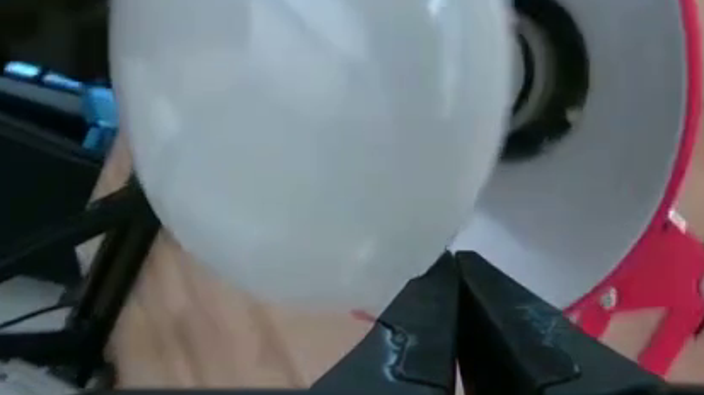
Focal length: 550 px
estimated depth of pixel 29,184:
2168 millimetres.
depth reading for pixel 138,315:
644 millimetres.
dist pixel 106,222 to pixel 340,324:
303 millimetres.
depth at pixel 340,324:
382 millimetres.
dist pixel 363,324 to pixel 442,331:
300 millimetres.
